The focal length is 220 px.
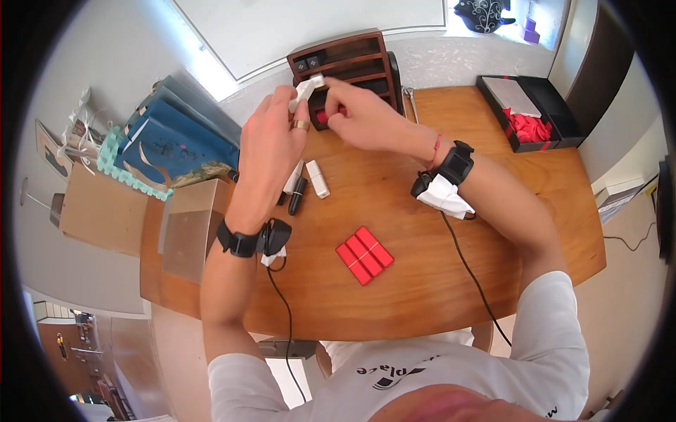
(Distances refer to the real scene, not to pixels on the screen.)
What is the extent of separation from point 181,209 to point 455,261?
65.7cm

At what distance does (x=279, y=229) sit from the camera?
0.29 m

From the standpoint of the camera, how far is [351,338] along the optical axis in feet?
1.03

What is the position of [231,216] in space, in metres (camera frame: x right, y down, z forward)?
(-0.143, 0.008, 0.244)

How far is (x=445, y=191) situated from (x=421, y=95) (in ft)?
0.97

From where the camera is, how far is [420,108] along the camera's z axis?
0.40 meters

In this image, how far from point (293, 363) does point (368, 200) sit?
0.53 meters

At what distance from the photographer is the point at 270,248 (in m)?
0.28

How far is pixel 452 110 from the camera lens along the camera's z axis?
1.243 ft

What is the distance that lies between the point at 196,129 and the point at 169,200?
316 millimetres

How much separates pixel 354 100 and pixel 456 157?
143 millimetres

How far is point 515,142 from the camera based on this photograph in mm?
306

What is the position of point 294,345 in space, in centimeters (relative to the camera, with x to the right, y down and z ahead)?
(-20.7, 55.1, 73.8)

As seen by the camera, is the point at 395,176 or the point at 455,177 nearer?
the point at 455,177

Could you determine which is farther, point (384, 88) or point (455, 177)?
point (384, 88)

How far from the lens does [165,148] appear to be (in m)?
0.33

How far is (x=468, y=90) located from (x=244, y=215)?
1.735 feet

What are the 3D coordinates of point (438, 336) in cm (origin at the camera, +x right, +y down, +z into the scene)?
(19.3, 26.1, 36.1)

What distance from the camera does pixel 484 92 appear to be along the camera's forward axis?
38.2 cm

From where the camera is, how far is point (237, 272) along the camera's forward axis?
255 millimetres
